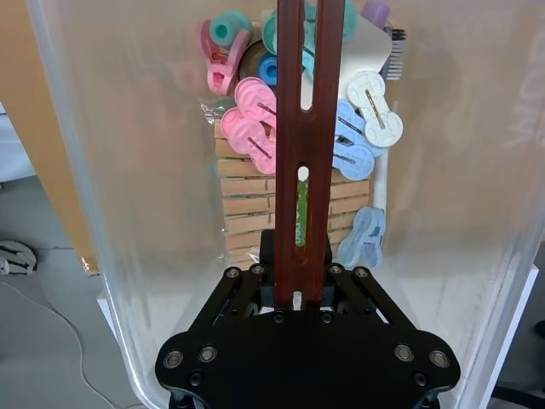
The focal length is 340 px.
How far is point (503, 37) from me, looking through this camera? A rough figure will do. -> About 27 cm from the camera.
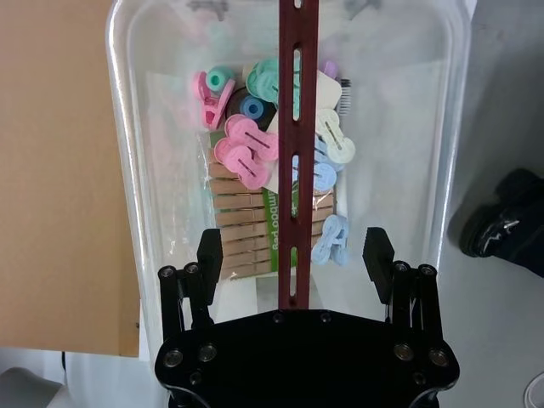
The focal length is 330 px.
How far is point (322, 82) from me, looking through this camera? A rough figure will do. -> About 31 cm from the camera.
